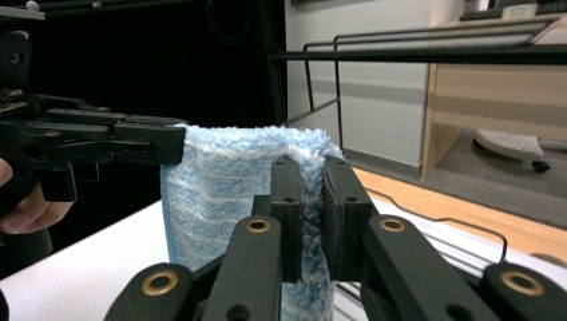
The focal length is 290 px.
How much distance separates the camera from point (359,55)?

approx. 1.17 m

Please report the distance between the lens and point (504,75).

approx. 1.14 m

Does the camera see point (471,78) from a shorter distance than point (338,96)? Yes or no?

yes

